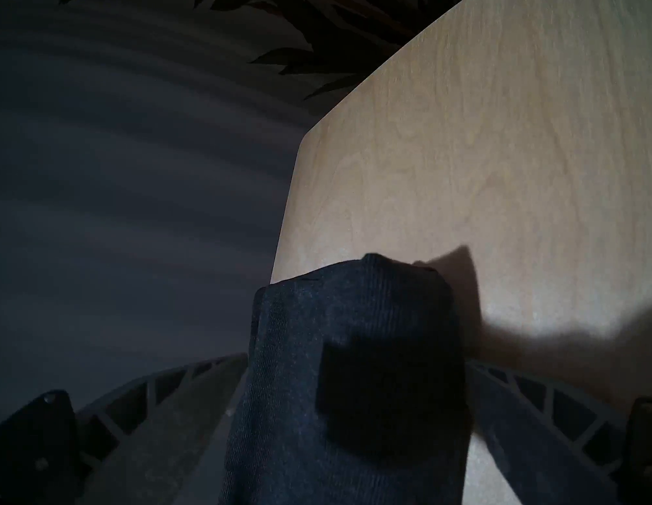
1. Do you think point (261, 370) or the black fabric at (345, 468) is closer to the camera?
The black fabric at (345, 468).
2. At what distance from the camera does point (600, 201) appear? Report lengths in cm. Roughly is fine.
8 centimetres.
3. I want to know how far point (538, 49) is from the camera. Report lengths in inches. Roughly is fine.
4 inches.
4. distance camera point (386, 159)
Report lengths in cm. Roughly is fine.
20 centimetres.
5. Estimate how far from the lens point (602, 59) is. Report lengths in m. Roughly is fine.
0.09 metres.
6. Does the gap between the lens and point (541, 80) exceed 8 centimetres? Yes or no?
Yes.
